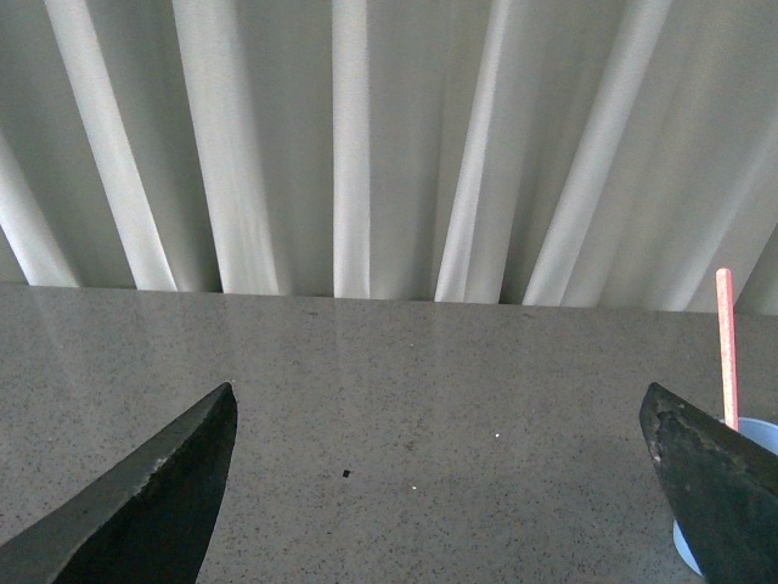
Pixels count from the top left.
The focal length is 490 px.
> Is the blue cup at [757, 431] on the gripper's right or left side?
Right.
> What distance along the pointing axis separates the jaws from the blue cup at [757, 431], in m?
0.162 m.
